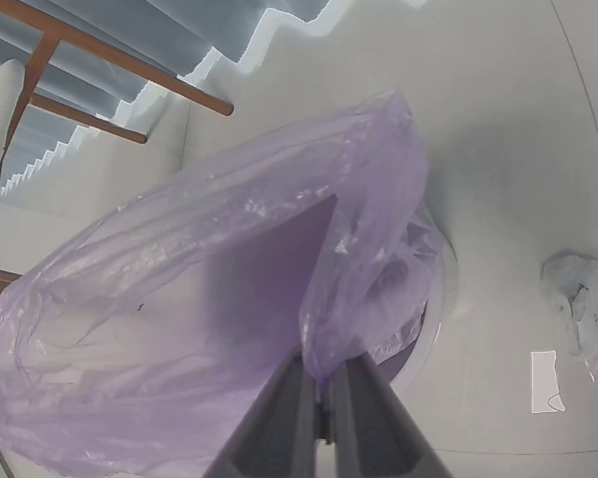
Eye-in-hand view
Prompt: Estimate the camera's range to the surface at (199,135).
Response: 74 cm from the camera.

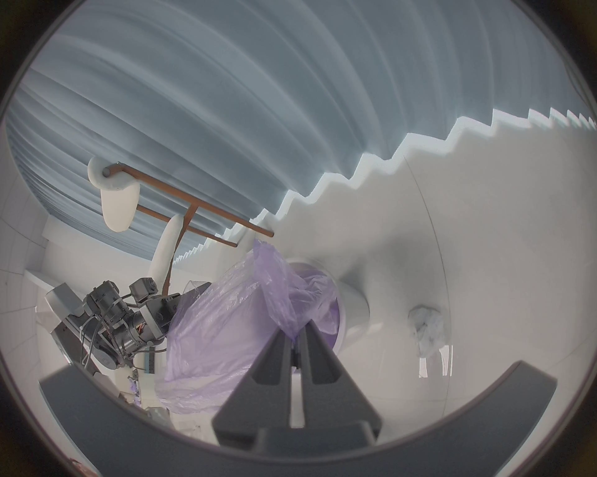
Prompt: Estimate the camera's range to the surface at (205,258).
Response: 124 cm from the camera.

